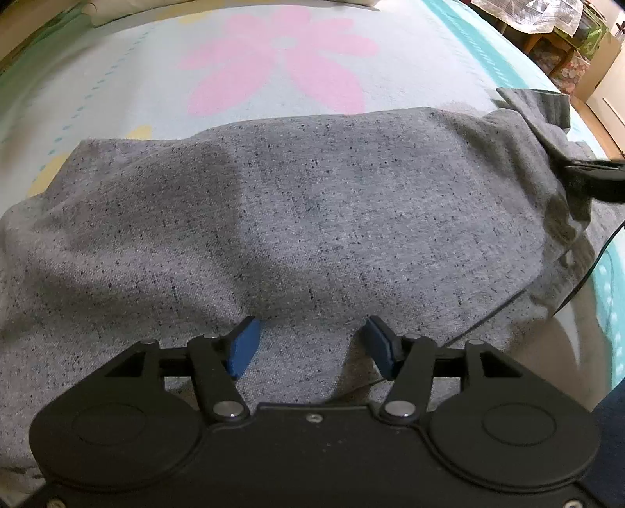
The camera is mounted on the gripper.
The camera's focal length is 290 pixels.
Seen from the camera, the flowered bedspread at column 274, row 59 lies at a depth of 24.1 cm.
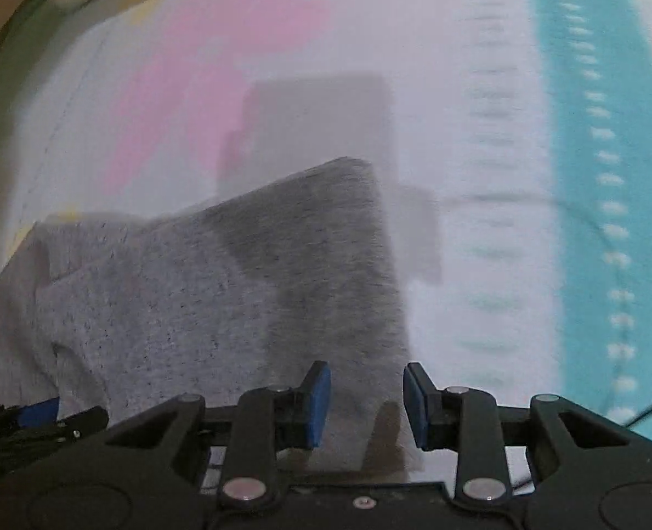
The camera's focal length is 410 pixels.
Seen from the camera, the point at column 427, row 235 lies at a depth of 22.1 cm.
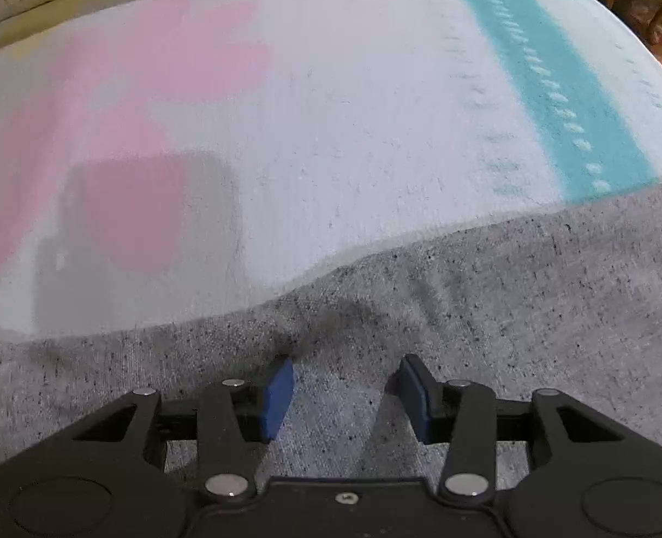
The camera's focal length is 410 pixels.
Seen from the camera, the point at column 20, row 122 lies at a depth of 25.3 cm.
